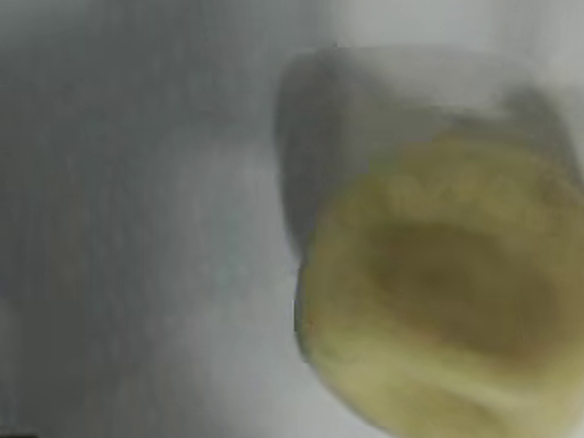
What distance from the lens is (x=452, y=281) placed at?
0.577ft

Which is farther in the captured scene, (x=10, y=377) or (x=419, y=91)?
(x=10, y=377)

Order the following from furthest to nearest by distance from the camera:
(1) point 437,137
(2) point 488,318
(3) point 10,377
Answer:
1. (3) point 10,377
2. (1) point 437,137
3. (2) point 488,318

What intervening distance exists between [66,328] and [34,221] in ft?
0.090

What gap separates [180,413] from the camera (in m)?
0.246

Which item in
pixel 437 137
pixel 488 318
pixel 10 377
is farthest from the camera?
pixel 10 377

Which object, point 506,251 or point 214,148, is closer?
point 506,251

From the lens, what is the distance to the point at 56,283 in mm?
254

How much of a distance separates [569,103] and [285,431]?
99mm

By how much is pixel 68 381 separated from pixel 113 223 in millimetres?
44

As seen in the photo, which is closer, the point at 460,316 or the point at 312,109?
the point at 460,316

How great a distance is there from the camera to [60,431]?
260 mm

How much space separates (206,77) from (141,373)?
7.4 cm

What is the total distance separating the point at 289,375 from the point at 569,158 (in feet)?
0.265

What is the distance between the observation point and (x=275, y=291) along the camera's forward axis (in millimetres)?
232

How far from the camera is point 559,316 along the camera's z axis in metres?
0.172

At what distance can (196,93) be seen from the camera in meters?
0.232

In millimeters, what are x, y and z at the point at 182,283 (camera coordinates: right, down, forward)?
(-26, 15, 240)

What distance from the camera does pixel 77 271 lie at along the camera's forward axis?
25.1 centimetres

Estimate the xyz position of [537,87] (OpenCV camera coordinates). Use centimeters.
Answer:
(5.0, -2.7, 20.4)

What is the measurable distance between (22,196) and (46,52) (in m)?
0.036

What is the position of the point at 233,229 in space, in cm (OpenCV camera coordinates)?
(-1.3, 0.3, 23.3)

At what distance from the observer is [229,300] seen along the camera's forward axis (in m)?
0.236
